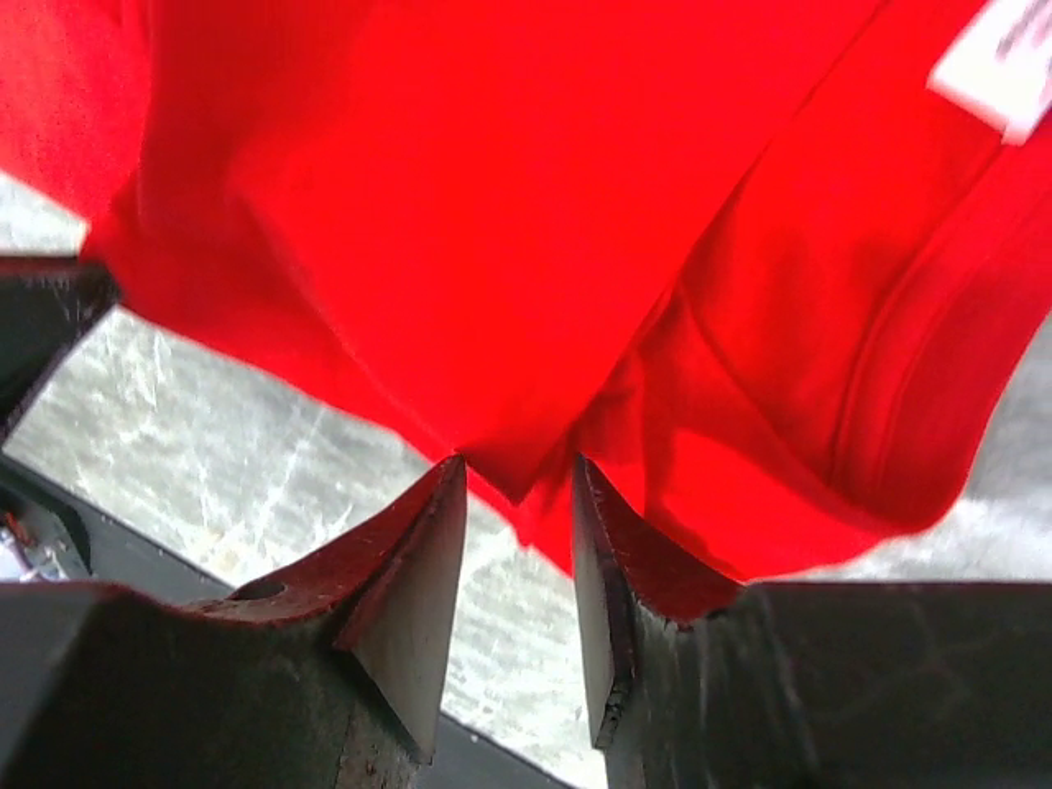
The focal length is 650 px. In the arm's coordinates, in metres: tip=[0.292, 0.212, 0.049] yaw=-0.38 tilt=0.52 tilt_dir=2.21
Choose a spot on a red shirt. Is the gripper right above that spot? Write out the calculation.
Red shirt: at (495, 198)
Going straight down, the gripper lands at: (530, 453)
Error right in the picture: about -0.015 m
Error up in the picture: about 0.056 m
Picture right, in the arm's axes = (cos(yaw), sin(yaw)) = (cos(-0.38), sin(-0.38)) = (0.929, -0.371)
Picture up, in the arm's axes = (-sin(yaw), cos(yaw)) = (0.371, 0.929)
Move = error right * picture right + error up * picture up = -0.015 * (0.929, -0.371) + 0.056 * (0.371, 0.929) = (0.007, 0.058) m
New position = tip + move = (0.292, 0.212) + (0.007, 0.058) = (0.299, 0.270) m
Length of the move = sqrt(0.007^2 + 0.058^2) = 0.058 m
Lined up (within 0.02 m)? 0.058 >= 0.02, so no
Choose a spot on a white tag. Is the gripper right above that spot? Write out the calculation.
White tag: at (995, 74)
Going straight down, the gripper lands at: (530, 453)
Error right in the picture: about 0.067 m
Error up in the picture: about 0.085 m
Picture right, in the arm's axes = (cos(yaw), sin(yaw)) = (cos(-0.38), sin(-0.38)) = (0.929, -0.371)
Picture up, in the arm's axes = (-sin(yaw), cos(yaw)) = (0.371, 0.929)
Move = error right * picture right + error up * picture up = 0.067 * (0.929, -0.371) + 0.085 * (0.371, 0.929) = (0.094, 0.054) m
New position = tip + move = (0.292, 0.212) + (0.094, 0.054) = (0.386, 0.266) m
Length of the move = sqrt(0.094^2 + 0.054^2) = 0.108 m
Lined up (within 0.02 m)? 0.108 >= 0.02, so no
